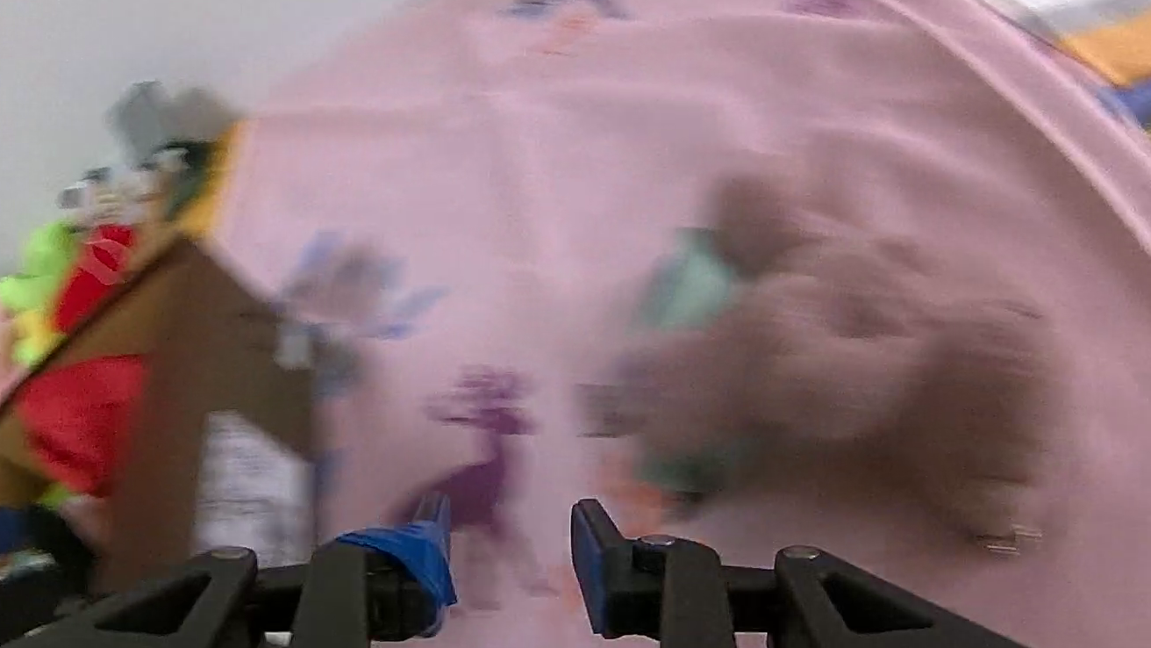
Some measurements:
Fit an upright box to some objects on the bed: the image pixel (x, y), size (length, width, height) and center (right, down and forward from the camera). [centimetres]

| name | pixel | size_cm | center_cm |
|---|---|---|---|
| brown plush toy | [831, 333] | [11.7, 10.7, 6.4] | [9.1, 0.5, 18.9] |

